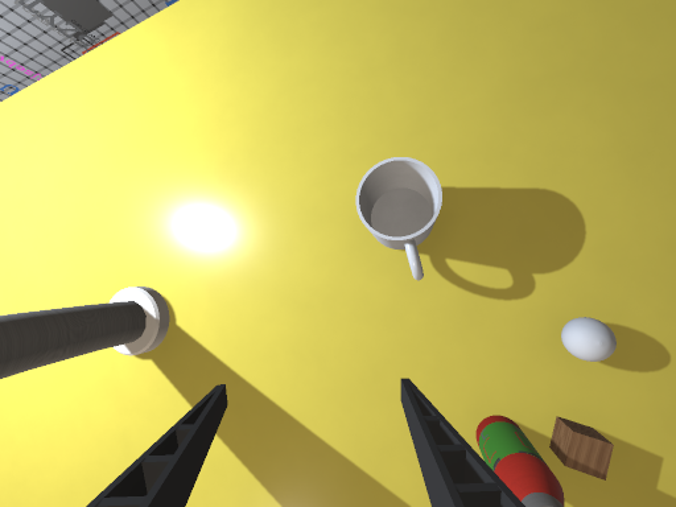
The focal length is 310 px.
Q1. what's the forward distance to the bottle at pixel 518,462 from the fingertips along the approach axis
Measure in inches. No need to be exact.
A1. About 3 in, forward only.

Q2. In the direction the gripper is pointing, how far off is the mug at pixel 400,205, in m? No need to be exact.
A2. Around 0.24 m forward.

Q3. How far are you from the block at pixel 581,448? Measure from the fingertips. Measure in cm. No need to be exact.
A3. I'd put it at 29 cm.

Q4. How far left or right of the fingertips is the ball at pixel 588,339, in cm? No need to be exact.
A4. That's 23 cm to the right.

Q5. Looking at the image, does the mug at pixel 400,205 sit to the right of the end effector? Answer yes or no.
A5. Yes

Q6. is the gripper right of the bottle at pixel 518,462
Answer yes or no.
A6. No

